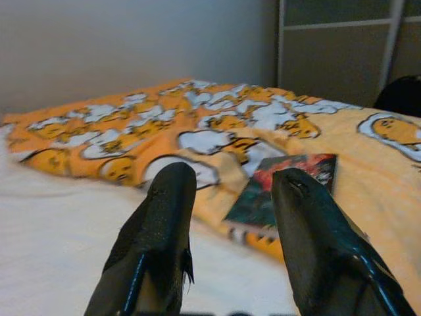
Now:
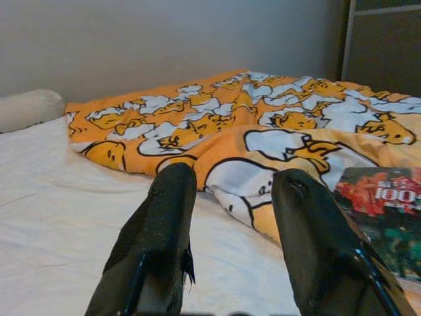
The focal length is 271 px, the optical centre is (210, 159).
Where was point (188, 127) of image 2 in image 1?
[132, 132]
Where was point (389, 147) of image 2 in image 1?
[293, 139]
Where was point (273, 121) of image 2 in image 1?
[209, 124]
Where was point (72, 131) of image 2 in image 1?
[11, 142]
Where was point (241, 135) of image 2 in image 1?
[176, 136]
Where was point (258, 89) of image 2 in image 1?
[199, 96]
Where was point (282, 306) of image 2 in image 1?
[204, 268]
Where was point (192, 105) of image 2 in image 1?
[136, 112]
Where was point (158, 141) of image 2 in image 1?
[101, 146]
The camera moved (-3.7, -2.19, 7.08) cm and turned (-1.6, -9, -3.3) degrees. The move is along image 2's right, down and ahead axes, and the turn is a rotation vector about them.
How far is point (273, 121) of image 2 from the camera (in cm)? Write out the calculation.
Match in image 1: (209, 124)
Lens distortion: small
Without the rotation = (209, 124) rotated by (1.6, 9, 3.3) degrees = (254, 117)
Disparity in x = 254 - 273 = -19 px
Pixels from centre = 254 - 210 = 44 px
Depth = (focal length * move right - pixels from centre * move ahead) / disparity = (271 * (-3.7) - 44 * 7.08) / (-19) = (-1002.7 - 311.52) / (-19) = -1314.22 / (-19) = 69.2 cm
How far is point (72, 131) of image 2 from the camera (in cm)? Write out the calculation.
Match in image 1: (11, 142)
Lens distortion: small
Without the rotation = (11, 142) rotated by (1.6, 9, 3.3) degrees = (71, 127)
Disparity in y = 127 - 131 = -4 px, too small to triangulate
Estimated depth ~ 80.3 cm
